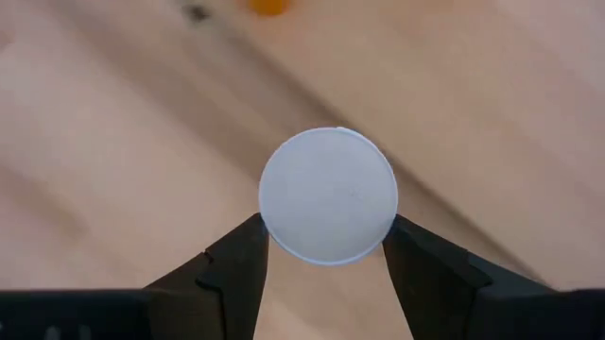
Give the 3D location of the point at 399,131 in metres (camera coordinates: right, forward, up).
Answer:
(0.066, 0.205, 0.027)

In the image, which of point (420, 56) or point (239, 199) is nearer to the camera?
point (420, 56)

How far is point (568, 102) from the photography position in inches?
8.14

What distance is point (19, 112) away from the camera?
0.794 feet

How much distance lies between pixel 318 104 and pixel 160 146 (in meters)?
0.132

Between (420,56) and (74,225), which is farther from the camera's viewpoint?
(74,225)

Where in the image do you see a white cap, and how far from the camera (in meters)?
[328,195], 0.098 meters

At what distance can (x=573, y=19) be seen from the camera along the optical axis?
0.678 ft

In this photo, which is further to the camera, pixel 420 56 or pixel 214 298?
pixel 420 56

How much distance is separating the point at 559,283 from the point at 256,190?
0.225 meters

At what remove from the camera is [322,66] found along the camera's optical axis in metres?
0.204

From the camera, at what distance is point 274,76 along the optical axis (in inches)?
9.74

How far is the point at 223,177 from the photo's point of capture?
0.807 ft

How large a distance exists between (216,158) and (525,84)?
23.0 centimetres

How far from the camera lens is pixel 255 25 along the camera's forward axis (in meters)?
0.203

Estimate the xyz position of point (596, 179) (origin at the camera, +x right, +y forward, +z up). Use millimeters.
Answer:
(202, 207, -5)

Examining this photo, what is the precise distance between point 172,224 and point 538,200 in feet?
0.884

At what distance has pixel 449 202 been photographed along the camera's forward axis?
0.678 ft
